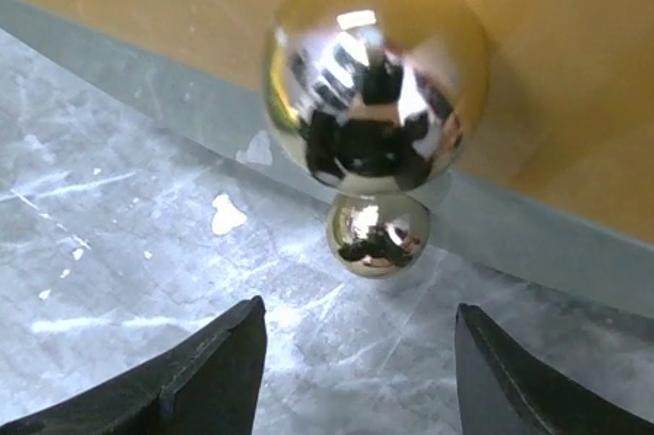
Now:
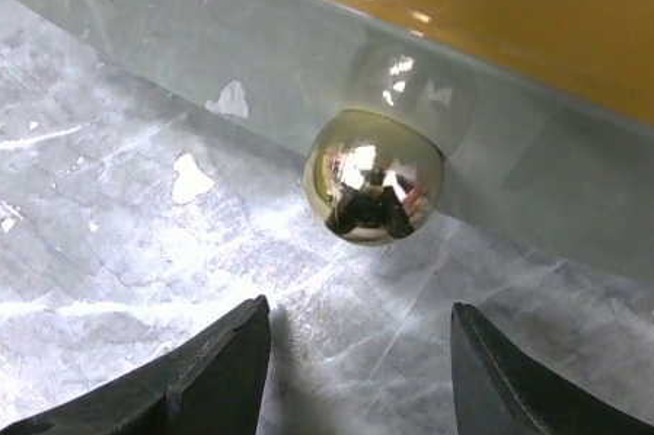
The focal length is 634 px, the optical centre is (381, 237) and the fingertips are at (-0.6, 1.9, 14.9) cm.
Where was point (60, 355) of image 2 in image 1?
[125, 360]
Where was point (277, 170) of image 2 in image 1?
[298, 206]
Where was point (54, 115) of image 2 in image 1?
[113, 163]
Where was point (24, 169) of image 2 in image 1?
[90, 208]
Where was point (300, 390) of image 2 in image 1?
[320, 386]
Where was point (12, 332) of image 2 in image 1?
[85, 342]
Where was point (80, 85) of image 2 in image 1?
[134, 137]
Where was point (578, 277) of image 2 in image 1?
[546, 291]
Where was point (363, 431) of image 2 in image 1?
[371, 419]
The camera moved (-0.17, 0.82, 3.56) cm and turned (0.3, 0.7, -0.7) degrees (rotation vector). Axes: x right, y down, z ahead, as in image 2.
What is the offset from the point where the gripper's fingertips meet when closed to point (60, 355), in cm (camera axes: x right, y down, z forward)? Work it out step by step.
Match in image 1: (125, 360)
Lens distortion: small
With the camera's turn undone = (125, 360) rotated by (-0.3, -0.7, 0.7) degrees = (114, 361)
Shift in x = 114 - 60 = 54 px
Pixels from centre = 114 - 381 = -267 px
Depth = (focal length · move right - pixels from centre · move ahead) / shift = (634 · (-0.17) - (-267) · 3.56) / 54 = (-107.78 - (-950.52)) / 54 = 842.74 / 54 = 15.6 cm
Right of the camera = (x - centre x) · depth / focal length = (60 - 381) · 15.6 / 634 = -7.9 cm
Down from the camera = (y - centre y) · depth / focal length = (355 - 237) · 15.6 / 634 = 2.9 cm
Offset = (right, down, depth) - fingertips = (-7.9, 2.9, 15.6) - (-0.6, 1.9, 14.9) = (-7.3, 1.0, 0.7) cm
Between the fingers? no
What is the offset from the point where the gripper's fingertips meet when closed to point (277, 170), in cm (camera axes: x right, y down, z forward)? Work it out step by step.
Match in image 1: (298, 206)
Lens distortion: small
With the camera's turn undone = (298, 206) rotated by (-0.3, -0.7, 0.7) degrees = (290, 208)
Shift in y = 208 - 170 = 38 px
Pixels from centre = 208 - 237 = -29 px
Depth = (focal length · move down - pixels from centre · move ahead) / shift = (634 · 0.82 - (-29) · 3.56) / 38 = (519.88 - (-103.24)) / 38 = 623.12 / 38 = 16.4 cm
Right of the camera = (x - centre x) · depth / focal length = (277 - 381) · 16.4 / 634 = -2.7 cm
Down from the camera = (y - centre y) · depth / focal length = (170 - 237) · 16.4 / 634 = -1.7 cm
Offset = (right, down, depth) - fingertips = (-2.7, -1.7, 16.4) - (-0.6, 1.9, 14.9) = (-2.1, -3.6, 1.5) cm
Between the fingers? no
